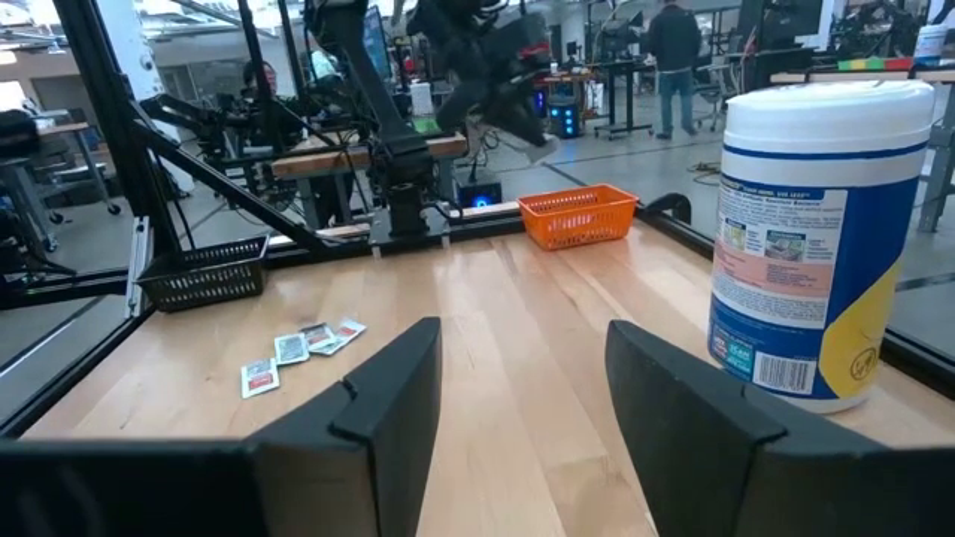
Query: sideways + vertical offset from gripper axis to the small packet @ (260, 373)
Use centimetres.
Result: left by 21.6 cm, down by 19.6 cm
Query: Distance the end effector must still advance to draw even with the small packet @ (260, 373) (centimetres)?
Result: approx. 29.6 cm
